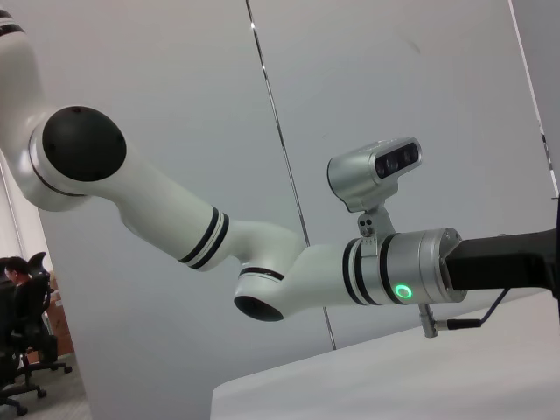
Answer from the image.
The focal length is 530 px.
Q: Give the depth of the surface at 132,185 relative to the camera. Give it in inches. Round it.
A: around 18 in
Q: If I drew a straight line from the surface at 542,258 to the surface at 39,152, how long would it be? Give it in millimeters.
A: around 399 mm
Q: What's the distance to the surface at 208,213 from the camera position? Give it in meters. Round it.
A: around 0.51 m
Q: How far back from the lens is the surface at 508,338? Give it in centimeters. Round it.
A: around 68 cm
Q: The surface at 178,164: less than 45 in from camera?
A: yep
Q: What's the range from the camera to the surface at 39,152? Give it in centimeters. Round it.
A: around 44 cm
